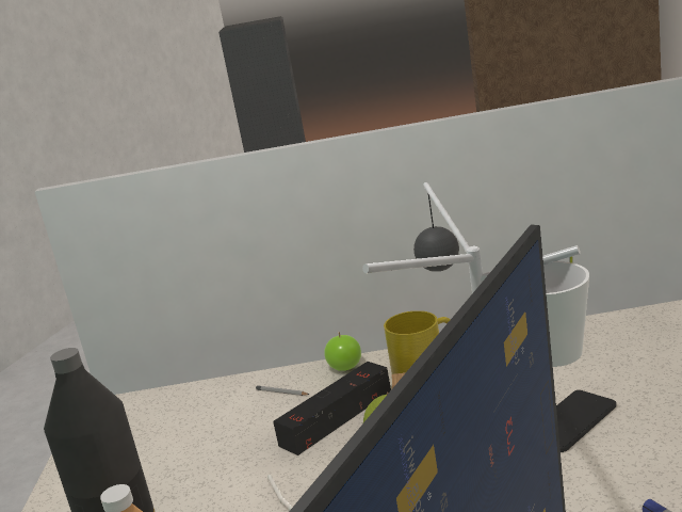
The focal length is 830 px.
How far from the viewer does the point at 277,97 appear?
7.031 feet

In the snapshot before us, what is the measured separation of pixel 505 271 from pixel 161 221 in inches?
40.58

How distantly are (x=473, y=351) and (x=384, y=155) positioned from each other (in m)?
0.98

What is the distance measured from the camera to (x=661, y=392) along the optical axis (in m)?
1.19

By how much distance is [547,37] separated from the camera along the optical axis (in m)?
2.38

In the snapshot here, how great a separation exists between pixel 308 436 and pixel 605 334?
53.7 centimetres

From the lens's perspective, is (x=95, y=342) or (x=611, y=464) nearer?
(x=611, y=464)

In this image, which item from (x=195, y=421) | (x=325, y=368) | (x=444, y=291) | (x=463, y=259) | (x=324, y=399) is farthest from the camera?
(x=444, y=291)

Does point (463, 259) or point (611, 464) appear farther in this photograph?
point (611, 464)

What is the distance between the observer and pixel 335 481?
37.0 centimetres

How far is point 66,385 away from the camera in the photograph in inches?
35.05

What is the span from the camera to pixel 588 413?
116.0 cm

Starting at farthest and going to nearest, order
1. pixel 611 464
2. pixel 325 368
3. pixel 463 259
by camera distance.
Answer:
pixel 325 368 → pixel 611 464 → pixel 463 259

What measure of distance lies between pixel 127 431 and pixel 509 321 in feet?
1.73

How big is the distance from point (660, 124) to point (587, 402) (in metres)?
0.56

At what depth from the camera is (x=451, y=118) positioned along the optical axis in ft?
4.75

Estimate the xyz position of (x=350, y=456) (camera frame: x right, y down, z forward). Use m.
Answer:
(0.004, 0.092, 0.383)

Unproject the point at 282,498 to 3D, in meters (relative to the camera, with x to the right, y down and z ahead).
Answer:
(-0.077, 0.322, 1.097)

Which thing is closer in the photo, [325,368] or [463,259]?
[463,259]

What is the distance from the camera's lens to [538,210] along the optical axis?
1510mm

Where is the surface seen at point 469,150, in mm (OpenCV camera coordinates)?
(228, -186, 1468)

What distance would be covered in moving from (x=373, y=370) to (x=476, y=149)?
0.45m

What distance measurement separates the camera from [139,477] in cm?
94.3
